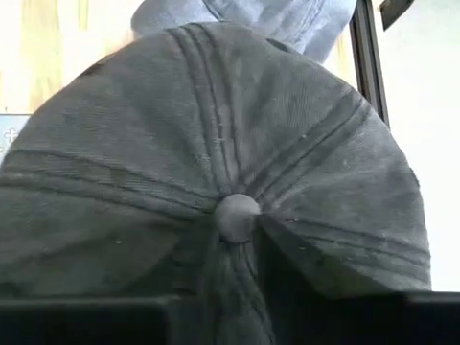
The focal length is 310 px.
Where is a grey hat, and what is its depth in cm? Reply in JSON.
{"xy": [305, 23], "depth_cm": 30.6}
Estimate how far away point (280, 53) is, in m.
0.11
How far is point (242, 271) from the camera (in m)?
0.10
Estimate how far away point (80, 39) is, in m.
0.32
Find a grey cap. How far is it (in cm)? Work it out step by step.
Location: (205, 118)
Opposite edges: (4, 161), (402, 154)
Apparent size = √((402 - 4)² + (161 - 154)²) = 398 px
Physical size ≈ 13.2 cm
Depth = focal length × physical size / apparent size = 310 × 13.2 / 398 = 10.3 cm
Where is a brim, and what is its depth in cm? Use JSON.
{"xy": [160, 14], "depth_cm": 30.6}
